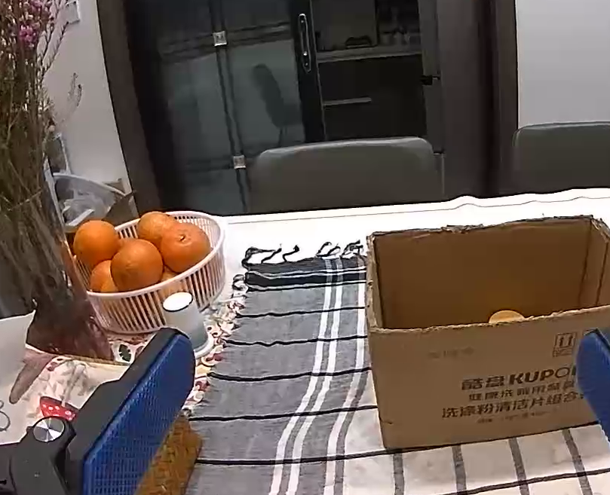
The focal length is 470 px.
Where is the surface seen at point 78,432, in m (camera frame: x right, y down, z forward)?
(-0.048, 0.038, 0.082)

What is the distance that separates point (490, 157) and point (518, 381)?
1609mm

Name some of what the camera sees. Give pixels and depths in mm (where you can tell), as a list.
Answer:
- basket (195,284)
- oranges (139,254): 570 mm
- cloth (316,480): 378 mm
- box (504,337): 306 mm

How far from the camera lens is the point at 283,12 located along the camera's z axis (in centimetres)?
155.8

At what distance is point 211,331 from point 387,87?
3.190 m

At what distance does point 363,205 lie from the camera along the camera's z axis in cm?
89.0

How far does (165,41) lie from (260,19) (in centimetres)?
41.3

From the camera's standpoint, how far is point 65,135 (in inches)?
71.58

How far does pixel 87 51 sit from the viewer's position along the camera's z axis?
1630 mm

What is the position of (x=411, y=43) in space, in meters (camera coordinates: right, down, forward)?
(0.786, -1.570, 3.253)

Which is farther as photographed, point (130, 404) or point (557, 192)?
point (557, 192)

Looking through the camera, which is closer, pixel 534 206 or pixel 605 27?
pixel 534 206

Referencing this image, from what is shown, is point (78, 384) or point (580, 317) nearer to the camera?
point (580, 317)

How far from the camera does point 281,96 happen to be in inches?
67.80

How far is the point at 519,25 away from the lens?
1.345 meters

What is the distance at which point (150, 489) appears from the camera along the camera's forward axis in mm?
329

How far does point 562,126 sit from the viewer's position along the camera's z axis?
2.716 feet

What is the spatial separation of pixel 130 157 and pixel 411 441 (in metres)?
1.757
